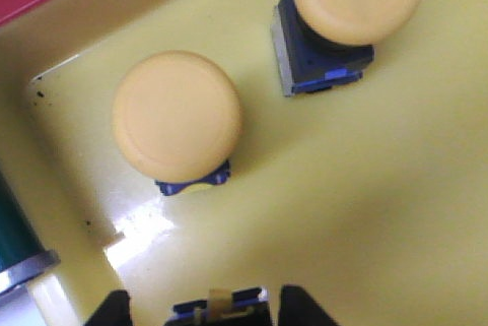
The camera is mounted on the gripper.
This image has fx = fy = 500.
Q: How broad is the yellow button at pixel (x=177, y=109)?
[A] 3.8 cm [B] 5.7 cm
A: [A]
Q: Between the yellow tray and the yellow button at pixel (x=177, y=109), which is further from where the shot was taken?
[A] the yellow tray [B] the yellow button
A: [A]
